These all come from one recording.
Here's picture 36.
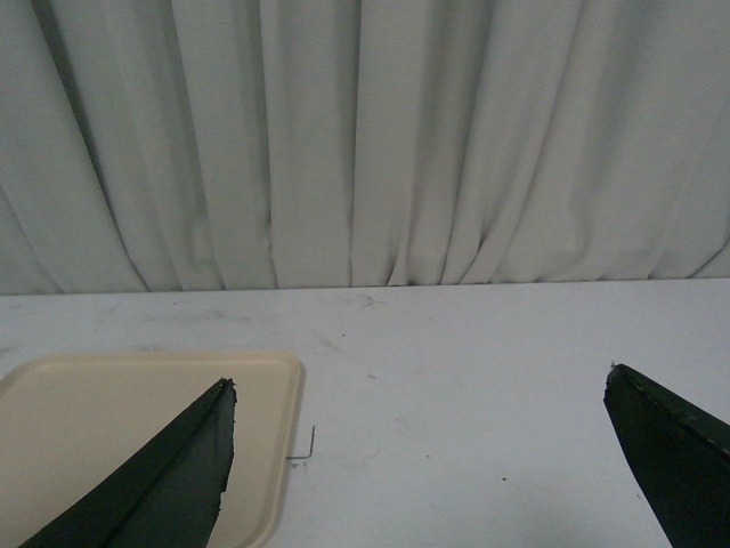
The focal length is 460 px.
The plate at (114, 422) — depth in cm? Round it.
~42cm

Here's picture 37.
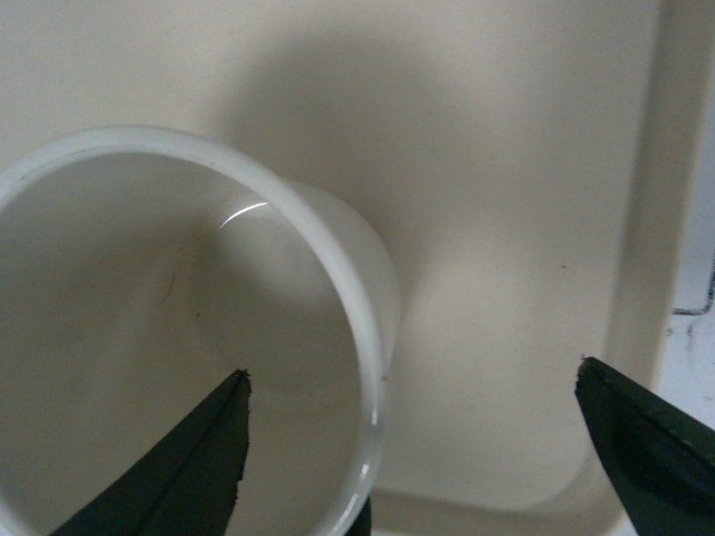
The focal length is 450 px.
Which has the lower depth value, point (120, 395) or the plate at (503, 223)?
point (120, 395)

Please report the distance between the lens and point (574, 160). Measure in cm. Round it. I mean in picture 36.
~52cm

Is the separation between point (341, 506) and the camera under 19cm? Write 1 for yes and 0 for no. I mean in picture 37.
1

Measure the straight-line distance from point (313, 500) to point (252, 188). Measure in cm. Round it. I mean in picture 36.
~33cm

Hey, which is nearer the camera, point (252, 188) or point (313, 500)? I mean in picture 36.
point (313, 500)

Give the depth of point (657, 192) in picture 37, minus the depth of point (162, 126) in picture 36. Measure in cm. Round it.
-33cm

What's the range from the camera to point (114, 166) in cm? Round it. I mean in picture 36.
~51cm

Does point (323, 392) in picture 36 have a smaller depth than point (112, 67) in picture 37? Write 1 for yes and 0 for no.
0

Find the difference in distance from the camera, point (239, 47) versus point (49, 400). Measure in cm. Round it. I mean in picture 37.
~5cm

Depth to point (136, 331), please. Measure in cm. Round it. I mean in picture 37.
~14cm

